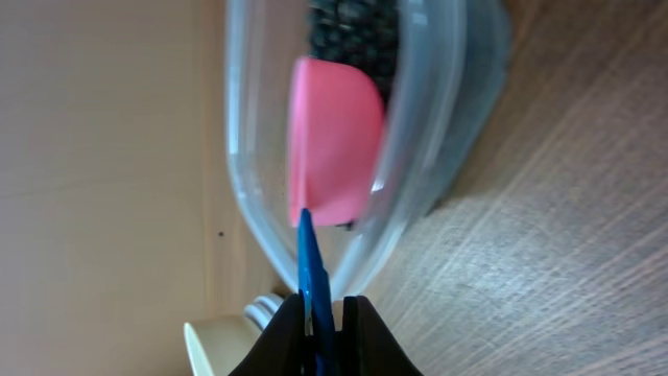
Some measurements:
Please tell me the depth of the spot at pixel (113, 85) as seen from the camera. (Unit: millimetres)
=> Somewhere near 414mm.
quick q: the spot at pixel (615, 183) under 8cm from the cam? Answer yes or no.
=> no
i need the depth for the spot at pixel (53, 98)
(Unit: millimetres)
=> The camera is 388mm from the spot at pixel (53, 98).
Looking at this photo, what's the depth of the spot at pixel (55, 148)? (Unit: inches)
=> It's about 16.6in away.
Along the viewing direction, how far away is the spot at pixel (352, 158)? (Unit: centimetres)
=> Its depth is about 13.4cm.
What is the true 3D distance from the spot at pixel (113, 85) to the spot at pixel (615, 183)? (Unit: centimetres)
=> They're about 48.9cm apart.
